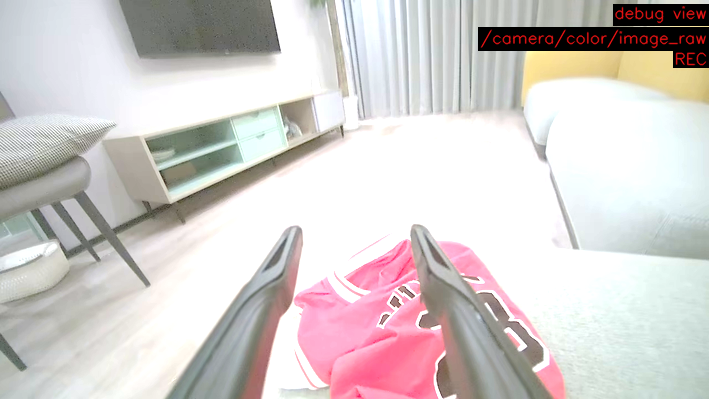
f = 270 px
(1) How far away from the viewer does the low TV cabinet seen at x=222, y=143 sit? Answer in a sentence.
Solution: The picture puts the low TV cabinet seen at x=222, y=143 at a depth of 1.72 m.
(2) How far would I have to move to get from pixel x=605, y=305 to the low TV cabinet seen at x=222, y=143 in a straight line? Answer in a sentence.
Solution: The actual distance between pixel x=605, y=305 and the low TV cabinet seen at x=222, y=143 is close to 1.90 m.
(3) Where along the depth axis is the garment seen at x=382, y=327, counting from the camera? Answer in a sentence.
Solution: The garment seen at x=382, y=327 has a depth from the camera of 0.21 m.
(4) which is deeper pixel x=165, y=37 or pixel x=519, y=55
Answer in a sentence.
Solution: Between pixel x=165, y=37 and pixel x=519, y=55, the object deeper in the scene is pixel x=519, y=55.
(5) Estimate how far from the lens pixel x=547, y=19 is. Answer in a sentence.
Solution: Along the camera's viewing axis, pixel x=547, y=19 is 2.61 m out.
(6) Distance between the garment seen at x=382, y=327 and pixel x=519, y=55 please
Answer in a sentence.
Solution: Between the garment seen at x=382, y=327 and pixel x=519, y=55, the distance is 3.62 m.
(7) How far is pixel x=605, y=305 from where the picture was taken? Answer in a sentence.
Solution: From the viewpoint of this photo, pixel x=605, y=305 is 0.26 m away.
